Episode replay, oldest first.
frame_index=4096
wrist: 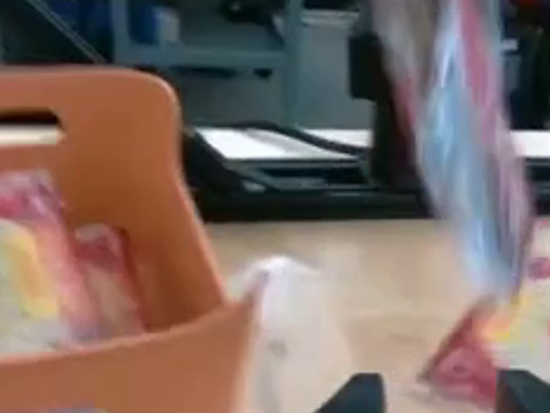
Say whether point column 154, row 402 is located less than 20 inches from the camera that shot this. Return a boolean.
True
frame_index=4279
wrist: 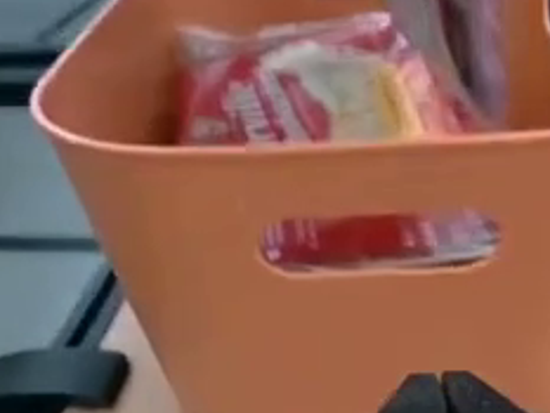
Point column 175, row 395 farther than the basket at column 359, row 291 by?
2.3 inches
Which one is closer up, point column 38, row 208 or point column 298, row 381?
Point column 298, row 381
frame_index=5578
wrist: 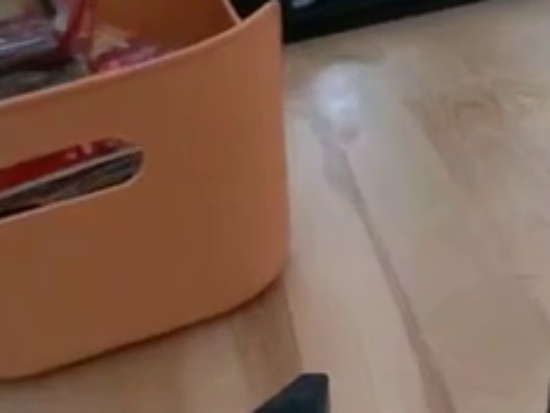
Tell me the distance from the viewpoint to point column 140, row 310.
11.8 inches
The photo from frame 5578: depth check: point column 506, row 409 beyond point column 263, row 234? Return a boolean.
False
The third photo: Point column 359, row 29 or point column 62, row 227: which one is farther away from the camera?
Point column 359, row 29
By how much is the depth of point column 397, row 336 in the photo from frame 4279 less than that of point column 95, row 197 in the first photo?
10.2 inches
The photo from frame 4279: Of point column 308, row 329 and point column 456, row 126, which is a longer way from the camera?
Point column 456, row 126
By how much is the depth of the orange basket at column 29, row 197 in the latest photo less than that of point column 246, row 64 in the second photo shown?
1.7 inches
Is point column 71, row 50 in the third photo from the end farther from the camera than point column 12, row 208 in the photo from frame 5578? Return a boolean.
True
